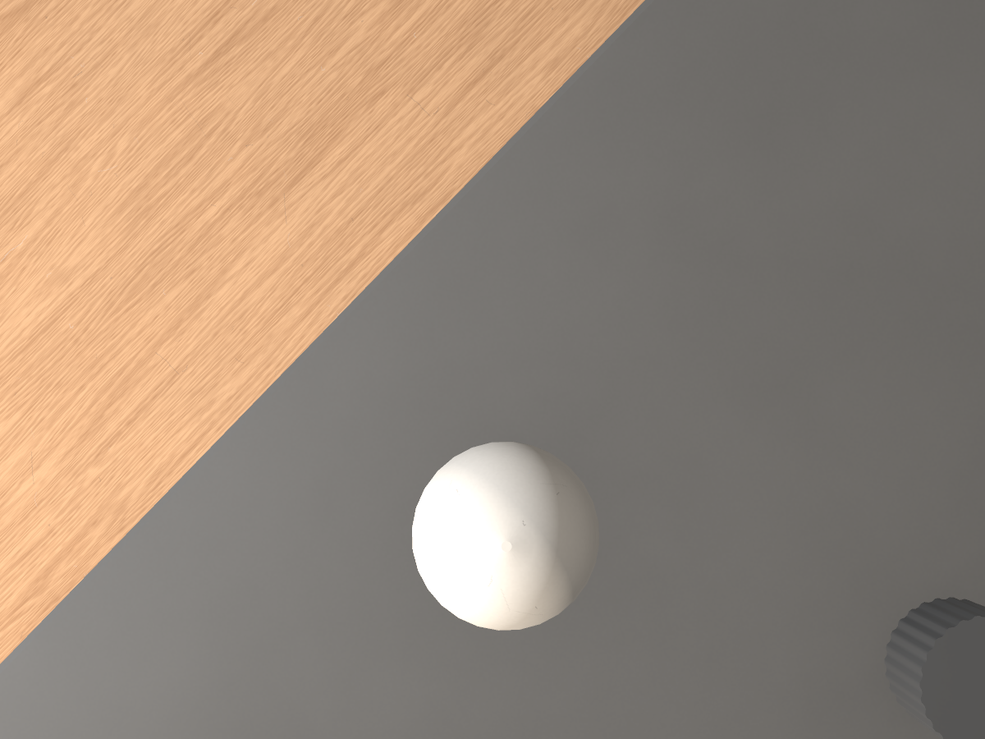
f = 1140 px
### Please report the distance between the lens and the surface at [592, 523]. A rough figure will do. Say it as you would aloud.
Two hundred fifty-four millimetres.

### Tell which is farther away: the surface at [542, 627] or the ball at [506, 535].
The surface at [542, 627].

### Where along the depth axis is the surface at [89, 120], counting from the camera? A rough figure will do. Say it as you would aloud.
One thousand seventy-eight millimetres.

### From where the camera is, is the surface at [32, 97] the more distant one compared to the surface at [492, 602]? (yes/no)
Yes.

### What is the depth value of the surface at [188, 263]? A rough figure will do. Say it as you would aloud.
One thousand seventy-four millimetres.

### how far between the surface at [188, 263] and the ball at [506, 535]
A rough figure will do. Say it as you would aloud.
Eight hundred ninety-two millimetres.

